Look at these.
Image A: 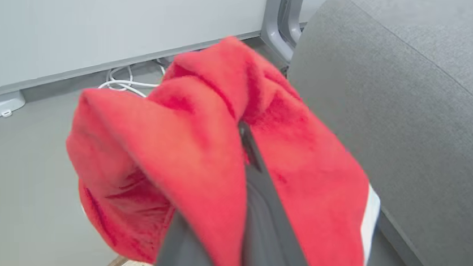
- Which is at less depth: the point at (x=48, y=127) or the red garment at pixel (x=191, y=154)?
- That's the red garment at pixel (x=191, y=154).
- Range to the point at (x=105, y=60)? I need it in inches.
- Around 25.7 inches.
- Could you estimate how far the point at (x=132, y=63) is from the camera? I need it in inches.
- 27.2 inches from the camera.
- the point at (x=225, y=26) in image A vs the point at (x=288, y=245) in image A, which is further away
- The point at (x=225, y=26) in image A is more distant.
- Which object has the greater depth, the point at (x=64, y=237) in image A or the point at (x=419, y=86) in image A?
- The point at (x=64, y=237) in image A is deeper.
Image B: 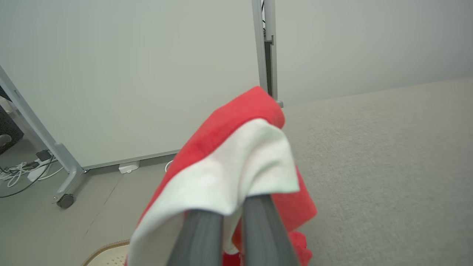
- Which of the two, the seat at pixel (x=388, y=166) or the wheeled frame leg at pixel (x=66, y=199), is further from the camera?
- Farther: the wheeled frame leg
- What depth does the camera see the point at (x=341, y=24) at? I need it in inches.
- I'd say 24.5 inches.
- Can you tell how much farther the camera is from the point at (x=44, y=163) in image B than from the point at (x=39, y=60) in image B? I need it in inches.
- About 18.8 inches.
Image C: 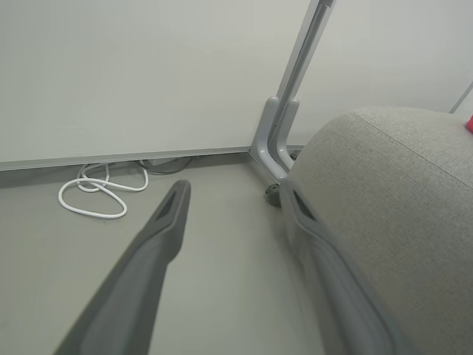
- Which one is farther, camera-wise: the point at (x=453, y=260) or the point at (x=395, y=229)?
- The point at (x=395, y=229) is the more distant one.
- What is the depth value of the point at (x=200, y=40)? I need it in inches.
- Depth: 18.2 inches.
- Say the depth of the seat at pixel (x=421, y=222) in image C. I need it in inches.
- The seat at pixel (x=421, y=222) in image C sits about 11.0 inches away.
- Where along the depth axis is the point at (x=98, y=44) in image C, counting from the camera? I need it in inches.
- About 15.5 inches from the camera.
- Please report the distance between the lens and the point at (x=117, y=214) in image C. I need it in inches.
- Close to 20.4 inches.
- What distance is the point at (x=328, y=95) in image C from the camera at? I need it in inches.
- Roughly 28.5 inches from the viewpoint.
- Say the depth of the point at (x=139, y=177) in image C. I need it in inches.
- 24.2 inches, roughly.
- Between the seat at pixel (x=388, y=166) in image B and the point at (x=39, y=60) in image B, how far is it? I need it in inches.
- It comes to 41.0 inches.
